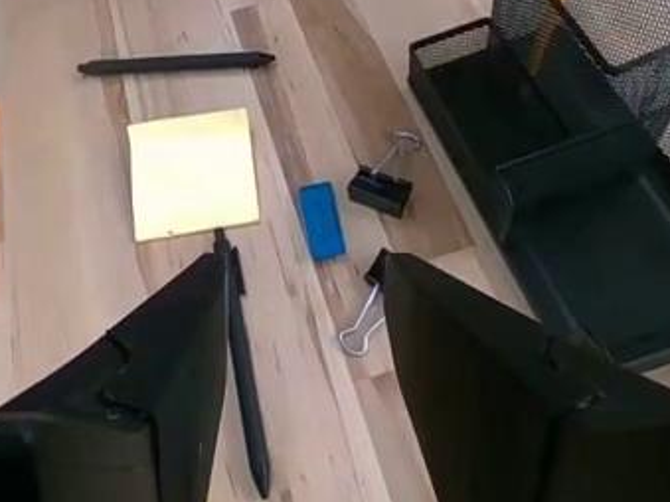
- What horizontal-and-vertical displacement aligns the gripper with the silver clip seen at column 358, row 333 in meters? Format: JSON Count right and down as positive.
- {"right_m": 0.044, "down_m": 0.143}
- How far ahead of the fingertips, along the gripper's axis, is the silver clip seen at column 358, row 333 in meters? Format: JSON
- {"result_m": 0.188}
